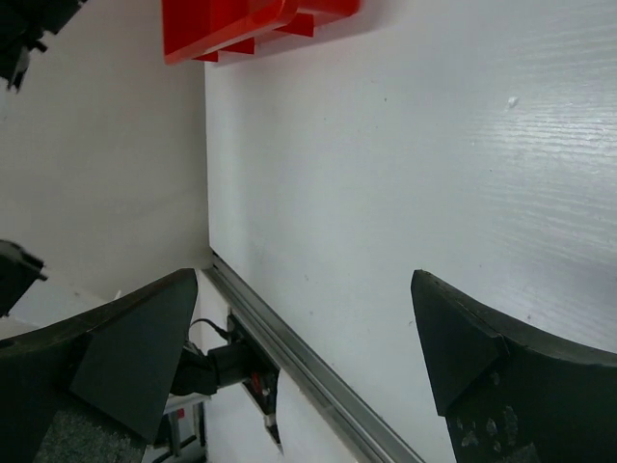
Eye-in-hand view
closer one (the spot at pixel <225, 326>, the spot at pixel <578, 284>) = spot at pixel <578, 284>
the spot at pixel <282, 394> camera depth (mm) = 513
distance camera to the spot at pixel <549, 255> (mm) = 204
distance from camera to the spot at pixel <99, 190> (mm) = 694
